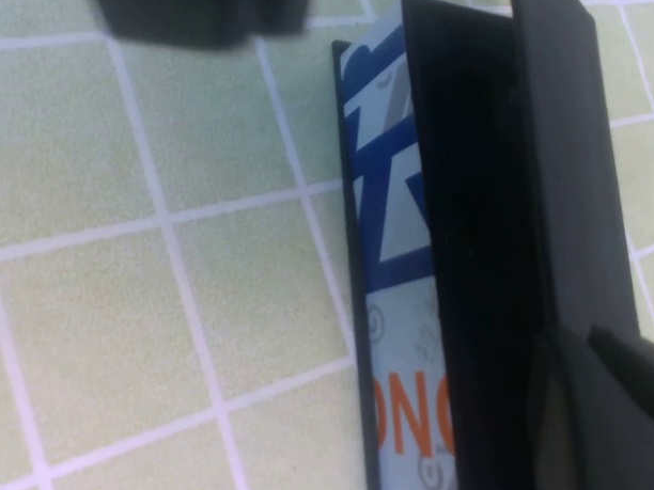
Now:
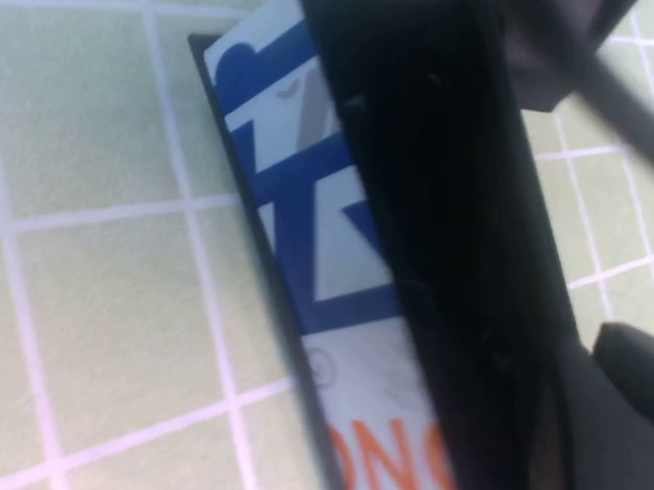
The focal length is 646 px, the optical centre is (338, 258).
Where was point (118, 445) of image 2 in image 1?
[265, 393]
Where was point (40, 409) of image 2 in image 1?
[203, 364]
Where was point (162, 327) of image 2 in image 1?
[292, 295]
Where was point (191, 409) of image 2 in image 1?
[321, 363]
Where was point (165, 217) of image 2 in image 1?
[285, 203]
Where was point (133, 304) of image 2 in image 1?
[266, 277]
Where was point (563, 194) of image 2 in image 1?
[652, 153]
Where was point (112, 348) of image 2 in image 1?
[254, 314]
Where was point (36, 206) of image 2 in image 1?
[186, 202]
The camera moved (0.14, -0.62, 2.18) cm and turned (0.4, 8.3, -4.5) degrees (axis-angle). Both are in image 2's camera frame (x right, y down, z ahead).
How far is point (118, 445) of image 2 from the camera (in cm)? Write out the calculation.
Same point in image 1: (265, 393)
Lens distortion: small
Corrected for the turn = (265, 393) rotated by (-0.4, -8.3, 4.5) degrees = (157, 392)
Disparity in y = 392 - 445 = -53 px
Pixels from centre = 392 - 258 = 134 px
Depth = (focal length · move down - pixels from centre · move ahead) / disparity = (646 · (-0.62) - 134 · 2.18) / (-53) = (-400.52 - 292.12) / (-53) = -692.64 / (-53) = 13.1 cm
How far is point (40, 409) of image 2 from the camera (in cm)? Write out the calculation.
Same point in image 1: (203, 364)
Lens distortion: small
Corrected for the turn = (203, 364) rotated by (-0.4, -8.3, 4.5) degrees = (93, 358)
Disparity in x = 93 - 40 = 53 px
Pixels from centre = 93 - 338 = -245 px
Depth = (focal length · move right - pixels from centre · move ahead) / disparity = (646 · 0.14 - (-245) · 2.18) / 53 = (90.44 - (-534.1)) / 53 = 624.54 / 53 = 11.8 cm
